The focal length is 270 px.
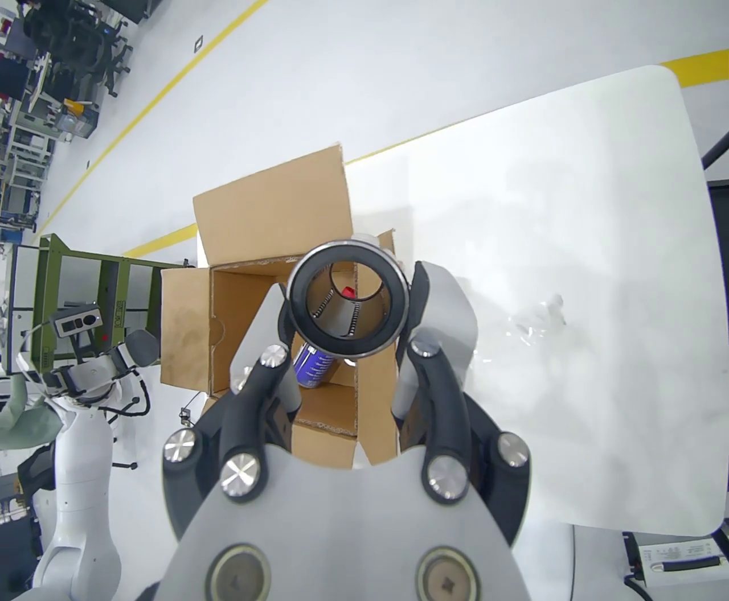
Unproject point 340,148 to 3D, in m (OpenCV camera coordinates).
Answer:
(-0.016, -0.163, 0.307)

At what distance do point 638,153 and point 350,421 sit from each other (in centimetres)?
51.2

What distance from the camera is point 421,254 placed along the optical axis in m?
0.455

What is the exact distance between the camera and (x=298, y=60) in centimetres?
161.9

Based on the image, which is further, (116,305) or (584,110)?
(116,305)

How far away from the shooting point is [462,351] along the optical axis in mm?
86

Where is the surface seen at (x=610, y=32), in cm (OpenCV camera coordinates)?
(91.4, -91.5, 80.6)

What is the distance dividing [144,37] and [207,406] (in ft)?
16.029

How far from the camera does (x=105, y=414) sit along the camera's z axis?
0.454 meters

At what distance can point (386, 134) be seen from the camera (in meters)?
1.267

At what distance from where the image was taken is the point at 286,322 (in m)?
0.106

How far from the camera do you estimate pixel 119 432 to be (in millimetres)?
2306

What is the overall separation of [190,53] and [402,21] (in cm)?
227.4

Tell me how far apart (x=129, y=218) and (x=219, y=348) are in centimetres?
304.3

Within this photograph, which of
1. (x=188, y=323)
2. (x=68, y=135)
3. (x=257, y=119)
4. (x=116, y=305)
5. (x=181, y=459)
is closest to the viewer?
(x=181, y=459)

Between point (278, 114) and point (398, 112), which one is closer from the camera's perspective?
point (398, 112)

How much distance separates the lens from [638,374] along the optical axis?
30.2 cm
